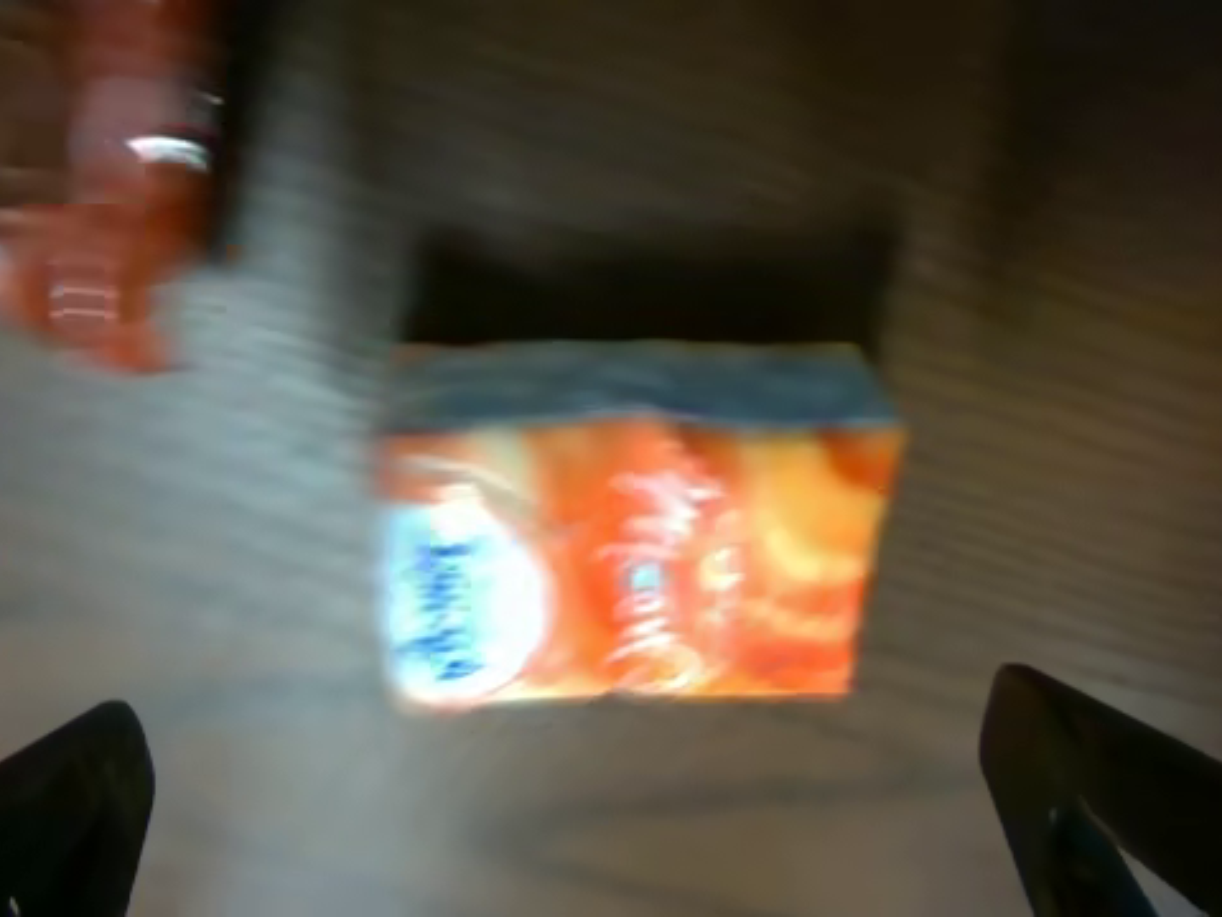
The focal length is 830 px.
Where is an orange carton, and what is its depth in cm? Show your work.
Location: (630, 520)
Edge pixels: (383, 526), (879, 526)
Span in the image = 879 − 383 = 496 px
Actual span ≈ 6.5 cm
Depth = focal length × actual span / span in the image = 830 × 6.5 / 496 = 10.9 cm
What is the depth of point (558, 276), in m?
0.125
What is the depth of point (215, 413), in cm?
13.4
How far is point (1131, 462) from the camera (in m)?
0.145
